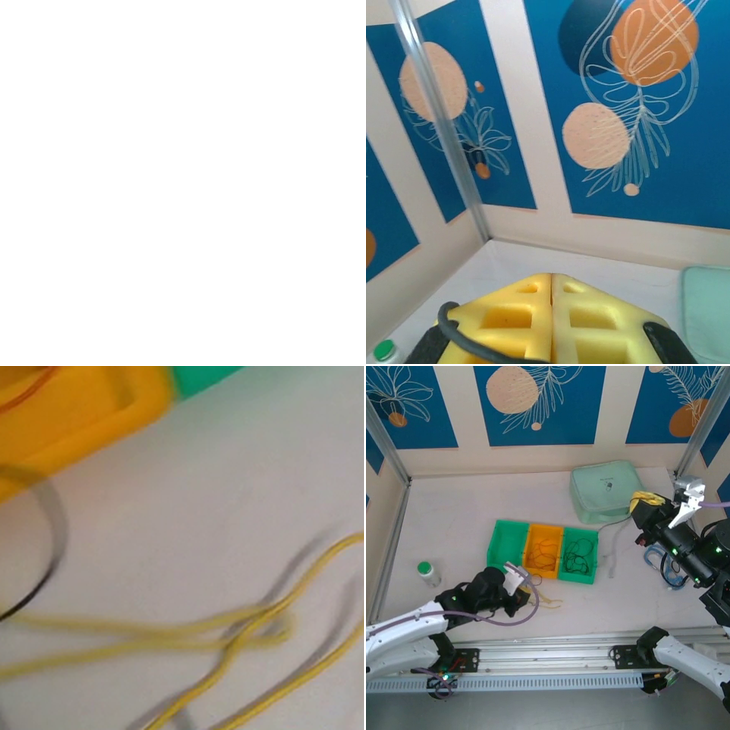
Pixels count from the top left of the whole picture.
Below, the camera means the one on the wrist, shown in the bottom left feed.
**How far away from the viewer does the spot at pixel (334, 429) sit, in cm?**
25.0

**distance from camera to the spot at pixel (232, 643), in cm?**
21.2

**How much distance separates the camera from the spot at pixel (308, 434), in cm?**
24.7

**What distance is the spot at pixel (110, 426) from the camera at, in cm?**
19.9

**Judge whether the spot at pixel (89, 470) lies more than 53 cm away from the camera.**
No.

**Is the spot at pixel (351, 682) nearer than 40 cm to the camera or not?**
Yes.

